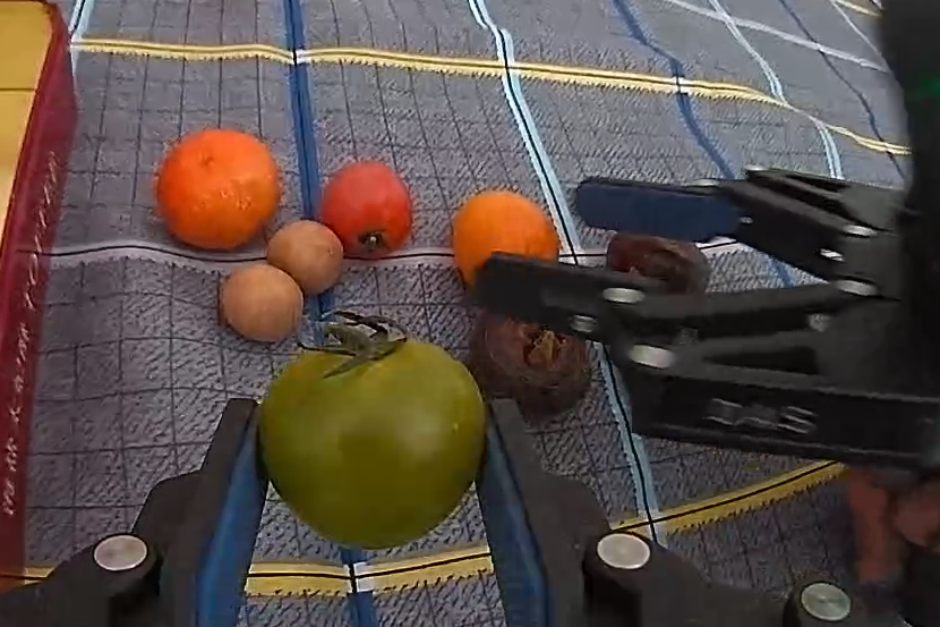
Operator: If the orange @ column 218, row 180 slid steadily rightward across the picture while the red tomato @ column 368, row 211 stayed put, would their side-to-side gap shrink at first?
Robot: yes
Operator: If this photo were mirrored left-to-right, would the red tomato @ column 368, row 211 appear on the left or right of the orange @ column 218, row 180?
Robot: left
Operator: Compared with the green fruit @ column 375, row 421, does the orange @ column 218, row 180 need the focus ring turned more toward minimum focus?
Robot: no
